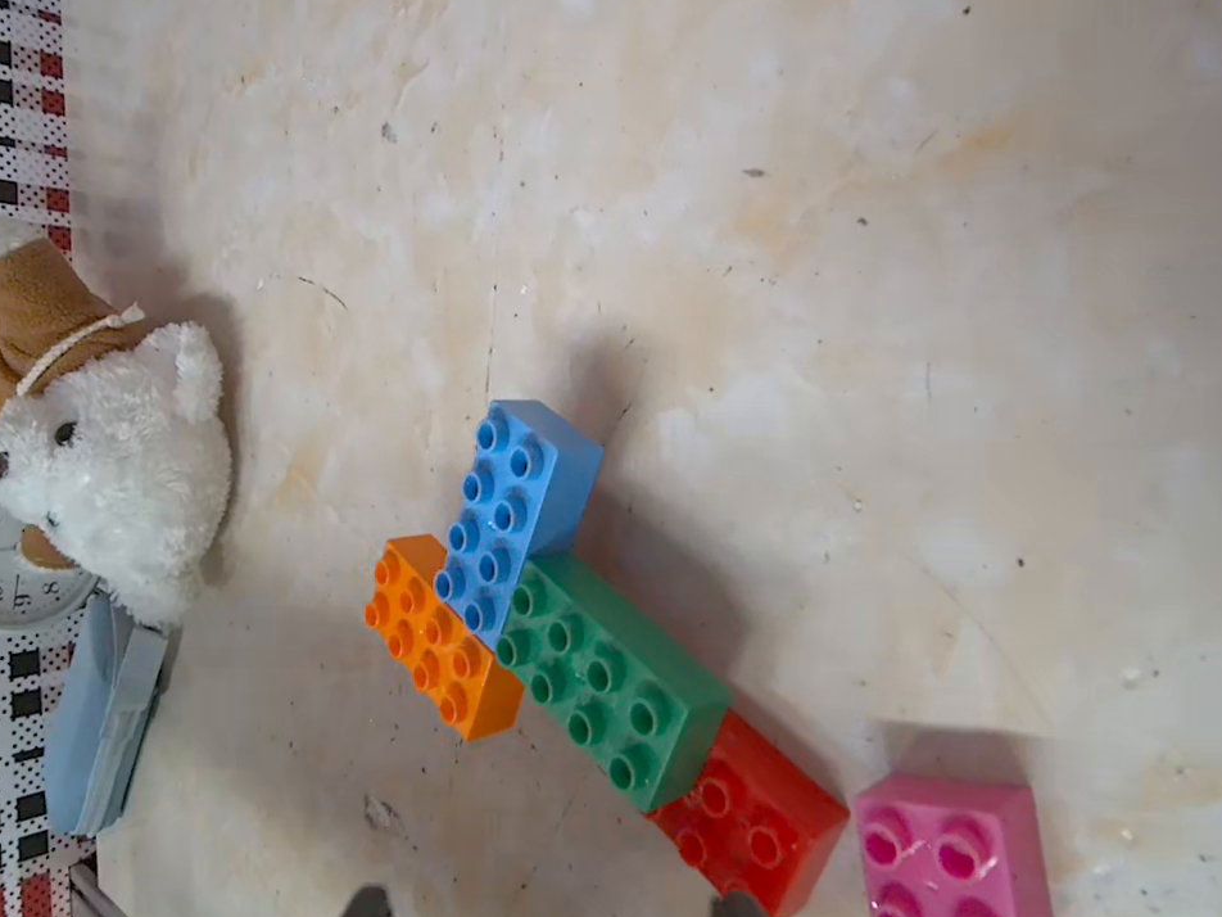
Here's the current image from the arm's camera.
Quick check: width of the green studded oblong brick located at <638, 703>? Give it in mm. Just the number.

35

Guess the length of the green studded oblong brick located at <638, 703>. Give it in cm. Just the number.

6.6

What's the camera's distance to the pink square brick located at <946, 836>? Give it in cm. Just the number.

17.8

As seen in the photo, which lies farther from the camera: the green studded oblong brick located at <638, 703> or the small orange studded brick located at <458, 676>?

small orange studded brick

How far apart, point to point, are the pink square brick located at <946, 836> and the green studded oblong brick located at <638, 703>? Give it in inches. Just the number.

2.8

